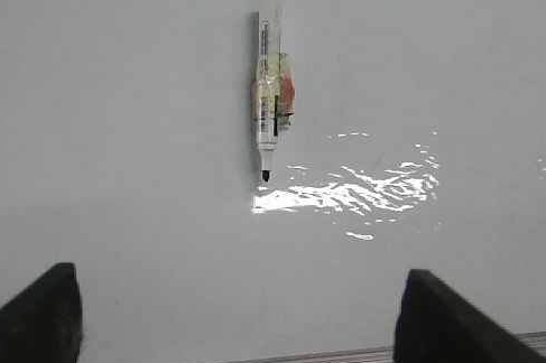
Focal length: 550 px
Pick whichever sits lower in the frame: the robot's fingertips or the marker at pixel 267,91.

the robot's fingertips

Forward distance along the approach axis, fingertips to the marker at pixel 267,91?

264mm

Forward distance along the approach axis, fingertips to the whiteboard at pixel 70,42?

298mm

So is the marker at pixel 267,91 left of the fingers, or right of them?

right

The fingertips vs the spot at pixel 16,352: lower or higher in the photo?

higher

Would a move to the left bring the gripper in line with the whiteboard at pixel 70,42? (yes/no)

yes

